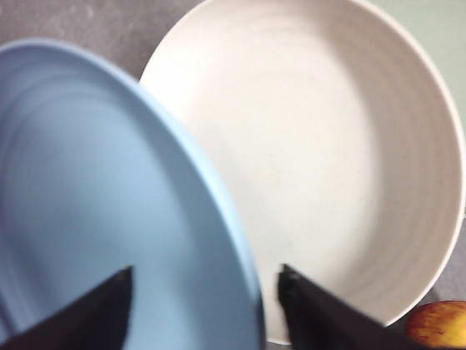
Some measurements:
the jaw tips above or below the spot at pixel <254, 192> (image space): below
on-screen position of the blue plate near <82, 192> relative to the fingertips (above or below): above
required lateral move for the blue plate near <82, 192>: left
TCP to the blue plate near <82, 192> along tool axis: 0.056 m
